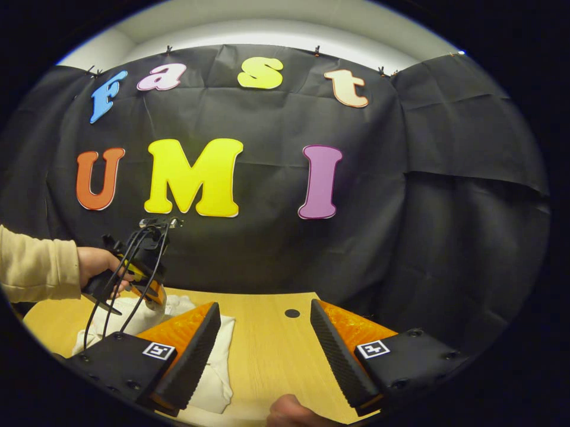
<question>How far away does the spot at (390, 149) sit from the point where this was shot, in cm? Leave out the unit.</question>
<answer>76.1</answer>
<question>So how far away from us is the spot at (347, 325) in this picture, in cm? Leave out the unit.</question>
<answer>9.7</answer>
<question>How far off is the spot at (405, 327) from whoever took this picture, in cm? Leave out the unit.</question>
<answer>54.3</answer>
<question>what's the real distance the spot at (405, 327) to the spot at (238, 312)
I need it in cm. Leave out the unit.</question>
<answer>69.9</answer>
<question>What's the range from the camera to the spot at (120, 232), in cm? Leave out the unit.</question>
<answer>55.2</answer>
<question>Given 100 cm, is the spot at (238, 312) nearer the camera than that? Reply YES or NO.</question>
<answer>YES</answer>
